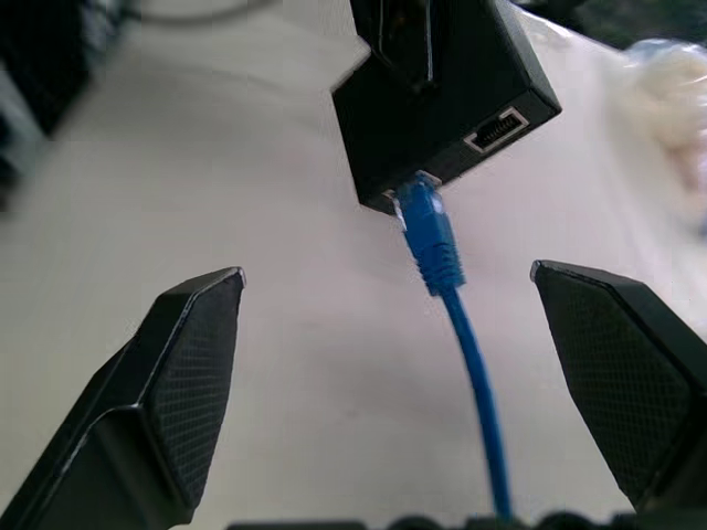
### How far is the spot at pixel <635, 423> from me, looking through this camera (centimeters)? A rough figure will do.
7

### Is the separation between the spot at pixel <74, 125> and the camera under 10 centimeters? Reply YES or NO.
NO.

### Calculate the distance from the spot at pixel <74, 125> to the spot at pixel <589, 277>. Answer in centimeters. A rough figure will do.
25

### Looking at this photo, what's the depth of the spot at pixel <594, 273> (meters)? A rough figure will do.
0.09

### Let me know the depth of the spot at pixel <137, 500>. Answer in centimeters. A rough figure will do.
6

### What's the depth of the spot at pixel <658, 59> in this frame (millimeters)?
486

